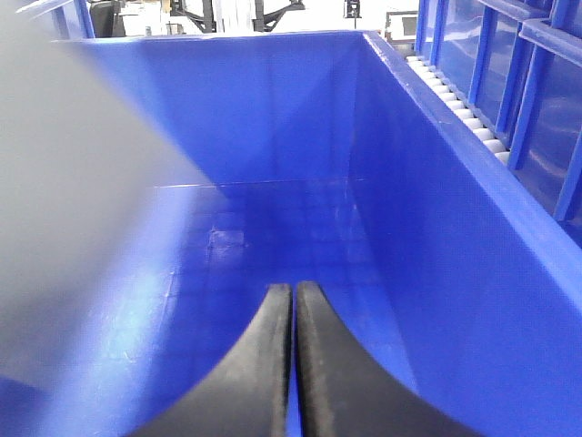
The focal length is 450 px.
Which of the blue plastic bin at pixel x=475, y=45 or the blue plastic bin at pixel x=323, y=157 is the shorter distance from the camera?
blue plastic bin at pixel x=323, y=157

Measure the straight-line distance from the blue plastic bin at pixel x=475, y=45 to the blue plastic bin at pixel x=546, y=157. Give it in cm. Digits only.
27.8

